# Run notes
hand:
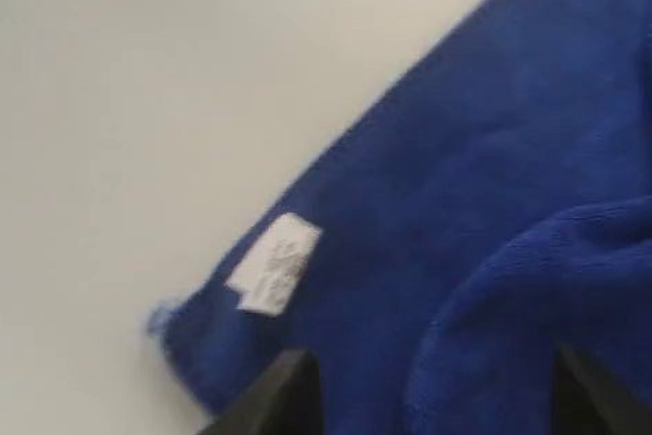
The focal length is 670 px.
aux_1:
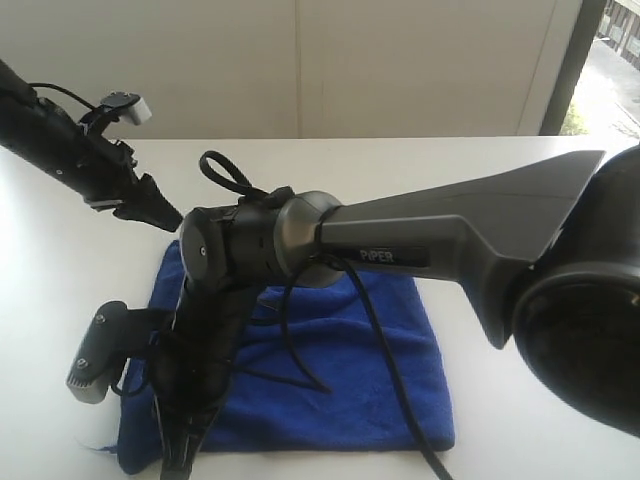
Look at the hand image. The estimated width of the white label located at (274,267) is 2 cm.
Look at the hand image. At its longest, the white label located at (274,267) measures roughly 3 cm.
